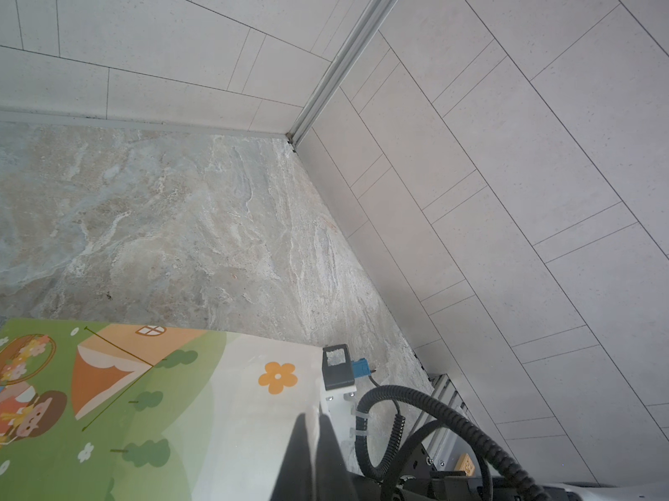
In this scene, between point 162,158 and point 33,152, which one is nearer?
point 33,152

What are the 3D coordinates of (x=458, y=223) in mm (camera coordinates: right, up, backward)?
(253, 50, -609)

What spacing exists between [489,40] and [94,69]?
632mm

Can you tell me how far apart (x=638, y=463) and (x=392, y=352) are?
17.61 inches

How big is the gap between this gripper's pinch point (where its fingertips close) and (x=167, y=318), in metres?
0.344

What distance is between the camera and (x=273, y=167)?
2.129 feet

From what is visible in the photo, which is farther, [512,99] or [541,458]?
[541,458]

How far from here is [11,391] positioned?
173 mm

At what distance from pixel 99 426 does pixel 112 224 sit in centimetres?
29.6

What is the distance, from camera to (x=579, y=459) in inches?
22.85

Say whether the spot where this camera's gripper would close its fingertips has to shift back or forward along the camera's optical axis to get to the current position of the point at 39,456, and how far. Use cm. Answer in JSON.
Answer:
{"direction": "forward", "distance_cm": 5.5}

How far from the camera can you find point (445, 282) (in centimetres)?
64.8

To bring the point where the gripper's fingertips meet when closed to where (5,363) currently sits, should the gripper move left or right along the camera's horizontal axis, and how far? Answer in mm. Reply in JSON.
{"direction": "left", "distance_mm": 241}

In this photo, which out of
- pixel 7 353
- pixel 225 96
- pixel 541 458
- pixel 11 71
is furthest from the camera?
pixel 541 458

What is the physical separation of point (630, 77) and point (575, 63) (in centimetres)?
6.9

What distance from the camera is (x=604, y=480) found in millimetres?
566

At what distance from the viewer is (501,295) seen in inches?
23.40

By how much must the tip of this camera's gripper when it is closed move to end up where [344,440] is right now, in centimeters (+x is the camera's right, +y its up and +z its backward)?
(1.6, -8.9, -12.9)

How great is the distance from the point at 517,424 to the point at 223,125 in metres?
0.887

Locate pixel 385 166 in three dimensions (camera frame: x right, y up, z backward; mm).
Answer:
(113, 179, -667)

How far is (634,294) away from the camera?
19.30 inches

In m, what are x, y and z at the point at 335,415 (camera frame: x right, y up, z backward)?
(0.000, -0.127, -0.226)

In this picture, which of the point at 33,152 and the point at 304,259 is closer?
the point at 33,152

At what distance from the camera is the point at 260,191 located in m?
0.585

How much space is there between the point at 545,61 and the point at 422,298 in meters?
0.457

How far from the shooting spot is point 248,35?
0.491m

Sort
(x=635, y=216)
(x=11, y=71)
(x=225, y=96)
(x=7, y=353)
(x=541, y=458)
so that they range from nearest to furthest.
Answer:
(x=7, y=353) < (x=11, y=71) < (x=635, y=216) < (x=225, y=96) < (x=541, y=458)
